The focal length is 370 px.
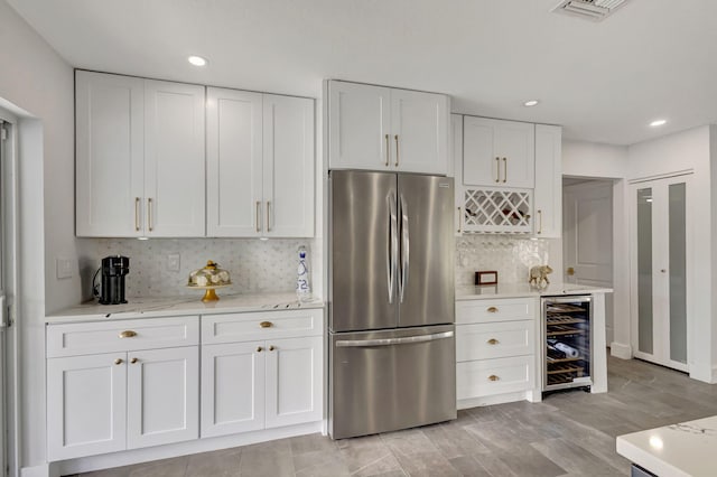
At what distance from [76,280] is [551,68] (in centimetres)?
348

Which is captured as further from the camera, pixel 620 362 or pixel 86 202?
pixel 620 362

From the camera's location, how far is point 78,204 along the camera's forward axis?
241 centimetres

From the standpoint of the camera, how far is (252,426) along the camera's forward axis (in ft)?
8.05

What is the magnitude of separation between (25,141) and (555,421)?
401 cm

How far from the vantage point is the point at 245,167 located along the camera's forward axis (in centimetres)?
273

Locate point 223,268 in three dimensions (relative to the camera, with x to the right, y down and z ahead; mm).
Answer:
(-1103, 243, 2986)

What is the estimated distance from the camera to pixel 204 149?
8.68 ft

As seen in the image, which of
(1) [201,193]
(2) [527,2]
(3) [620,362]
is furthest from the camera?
(3) [620,362]

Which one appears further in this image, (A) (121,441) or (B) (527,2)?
(A) (121,441)

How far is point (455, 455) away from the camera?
2.38 meters

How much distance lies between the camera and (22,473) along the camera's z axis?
2051mm

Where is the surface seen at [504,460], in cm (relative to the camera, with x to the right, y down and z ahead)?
(93, 141, 232)

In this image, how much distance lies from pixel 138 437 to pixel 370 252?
1847mm

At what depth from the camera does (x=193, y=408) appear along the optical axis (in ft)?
7.66

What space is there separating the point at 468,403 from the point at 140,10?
11.2 ft

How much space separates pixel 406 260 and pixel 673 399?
2.82m

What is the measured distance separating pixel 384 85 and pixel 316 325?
1.80m

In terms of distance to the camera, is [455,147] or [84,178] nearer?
[84,178]

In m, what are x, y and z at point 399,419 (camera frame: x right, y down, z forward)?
(0.29, 1.30, 2.62)

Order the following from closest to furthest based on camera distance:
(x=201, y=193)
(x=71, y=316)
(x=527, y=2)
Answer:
(x=527, y=2) → (x=71, y=316) → (x=201, y=193)

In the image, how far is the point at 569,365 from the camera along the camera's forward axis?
11.3ft

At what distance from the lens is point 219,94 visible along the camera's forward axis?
2.67 m
